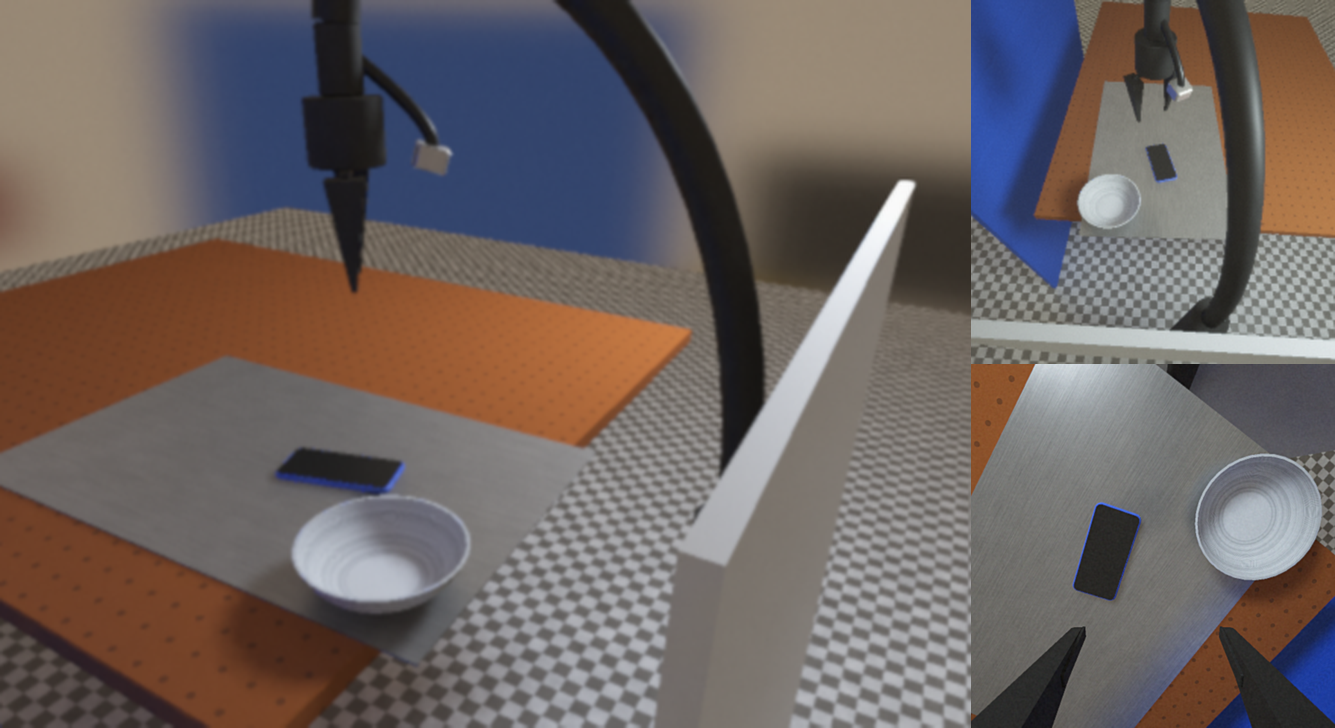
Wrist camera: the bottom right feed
Relative to my gripper, is the phone on the left or the right?
Answer:
Left.
Relative to my gripper, is the bowl on the left or the right?
Answer:
Right.
Find the distance between the bowl and the camera. No need to be exact.
Answer:
Approximately 38 cm.
How far ahead, along the approach direction, is the phone from the gripper fingers? No need to be exact.
Answer:
Approximately 26 cm.
